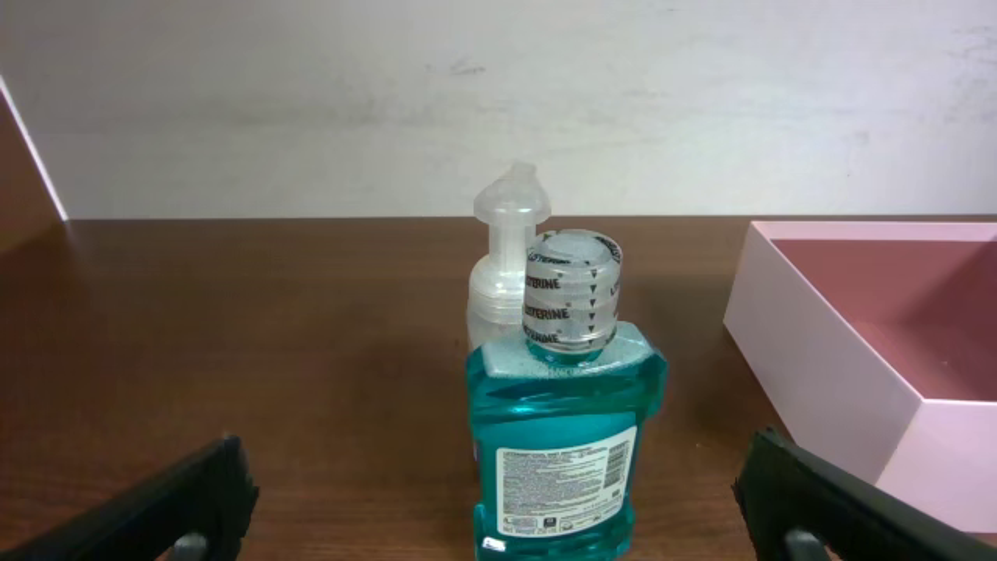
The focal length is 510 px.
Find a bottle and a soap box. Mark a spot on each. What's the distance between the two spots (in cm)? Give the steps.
Bottle: pixel (566, 379), depth: about 17.4 cm
Soap box: pixel (843, 324), depth: about 26.8 cm
Offset in the image plane: about 16.1 cm
Depth offset = 26.8 - 17.4 = 9.4 cm
Distance = sqrt(offset in the image plane^2 + depth offset^2) = sqrt(16.1^2 + 9.4^2) = 18.6 cm
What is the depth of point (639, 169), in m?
0.596
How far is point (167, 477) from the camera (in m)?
0.075
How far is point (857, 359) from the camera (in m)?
0.259
